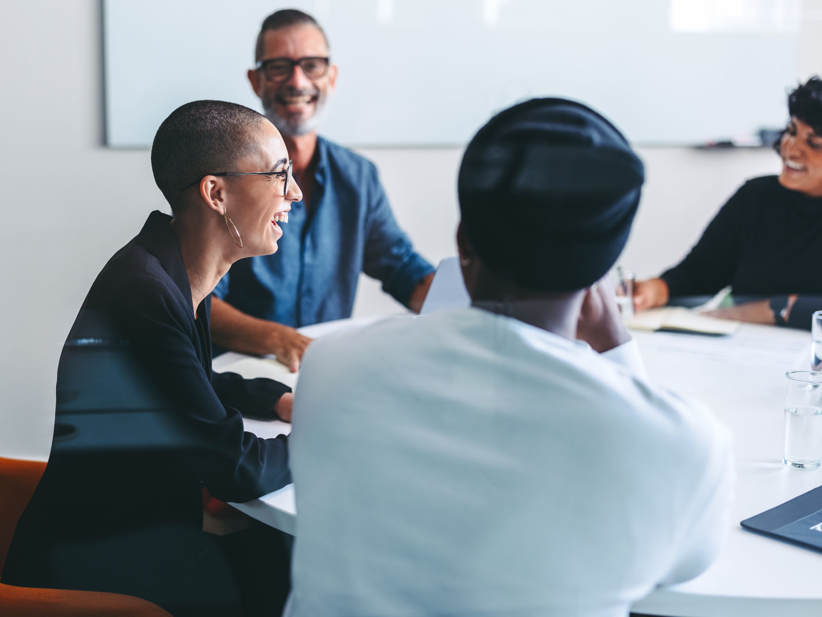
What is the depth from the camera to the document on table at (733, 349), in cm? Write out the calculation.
Edge pixels: (633, 331), (810, 353)
Actual span parallel to the image plane: about 37.7 cm
Apparent span = sqrt((810 - 633)^2 + (353 - 331)^2) = 178 px
Focal length: about 770 px
Depth = focal length * actual span / apparent span = 770 * 37.7 / 178 = 163.1 cm
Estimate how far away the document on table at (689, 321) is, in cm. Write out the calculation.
Edge pixels: (632, 316), (738, 324)
Actual span parallel to the image plane: about 24.8 cm
Apparent span = sqrt((738 - 632)^2 + (324 - 316)^2) = 106 px
Depth = focal length * actual span / apparent span = 770 * 24.8 / 106 = 180.2 cm
